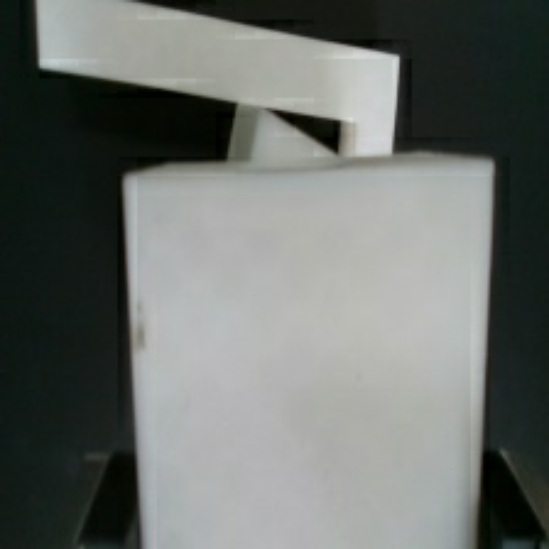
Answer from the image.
(1) I'd like the distance from the camera to the point at column 381, row 42.
Solution: about 8.8 inches
(2) what is distance of the point at column 454, row 42 to the camera
Solution: about 9.0 inches
(3) From the camera's point of view, is the point at column 520, row 349 more than 20 inches away? Reply YES or NO.
Solution: NO
